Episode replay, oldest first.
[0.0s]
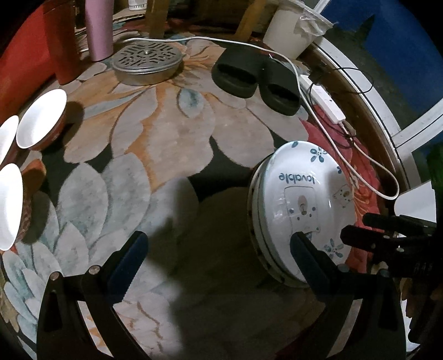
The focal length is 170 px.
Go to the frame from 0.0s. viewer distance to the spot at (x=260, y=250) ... 6.7 in.
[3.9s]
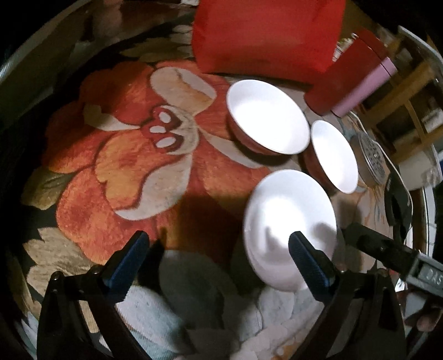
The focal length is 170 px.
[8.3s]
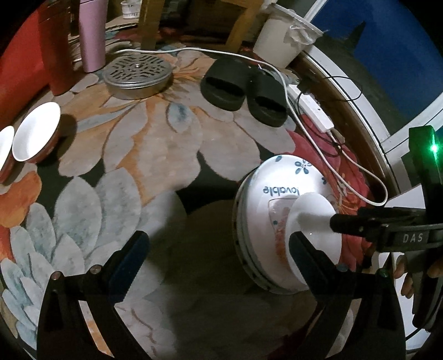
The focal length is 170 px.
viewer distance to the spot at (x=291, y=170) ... 9.6 in.
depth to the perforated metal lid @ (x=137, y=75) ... 9.2 in.
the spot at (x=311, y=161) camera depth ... 13.7 in.
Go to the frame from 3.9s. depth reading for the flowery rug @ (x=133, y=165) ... 6.4 in.
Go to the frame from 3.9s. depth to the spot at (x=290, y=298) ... 6.5 in.
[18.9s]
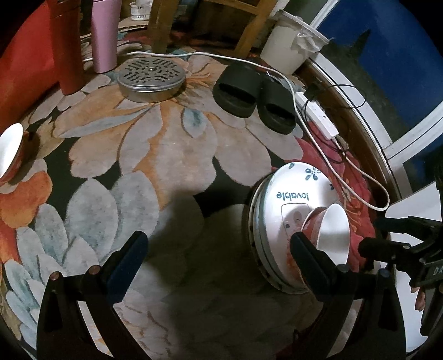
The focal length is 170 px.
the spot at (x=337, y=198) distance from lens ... 9.7 in.
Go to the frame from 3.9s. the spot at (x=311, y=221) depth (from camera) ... 6.6 in.
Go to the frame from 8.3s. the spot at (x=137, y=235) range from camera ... 3.8 in.
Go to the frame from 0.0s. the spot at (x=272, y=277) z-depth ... 7.7 in.
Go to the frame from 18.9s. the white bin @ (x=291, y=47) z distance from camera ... 16.9 in.
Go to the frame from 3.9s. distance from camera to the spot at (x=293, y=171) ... 6.0 in.
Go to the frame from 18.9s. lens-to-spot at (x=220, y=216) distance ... 9.1 in.
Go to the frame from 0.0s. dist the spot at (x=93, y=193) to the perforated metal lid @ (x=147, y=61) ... 9.2 in.
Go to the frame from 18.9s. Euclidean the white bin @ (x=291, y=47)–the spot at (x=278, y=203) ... 23.2 in.
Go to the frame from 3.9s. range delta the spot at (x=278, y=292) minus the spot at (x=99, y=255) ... 1.5 in.
